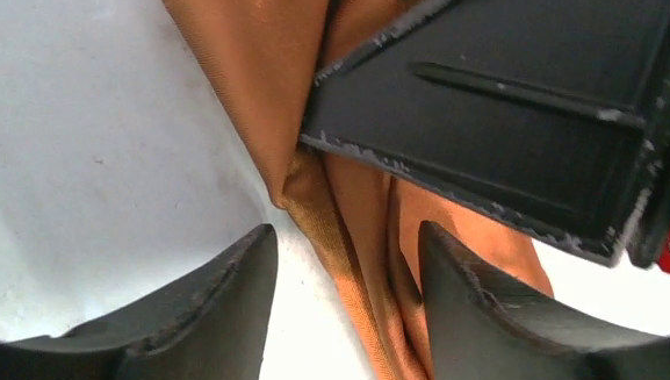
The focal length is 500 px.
If I'm looking through this camera, how far away is the point at (142, 169), in centimeters? Roughly is fine.
=> 13
Of the two, the point at (656, 88) and the point at (221, 0), which is closest to the camera?
=> point at (656, 88)
From this vantage point, how far off is the point at (419, 44), in centimeters? Roughly is fine.
=> 11
Can you estimate how far the point at (538, 237) is from the point at (142, 169), in centimeters? Roughly is fine.
=> 10
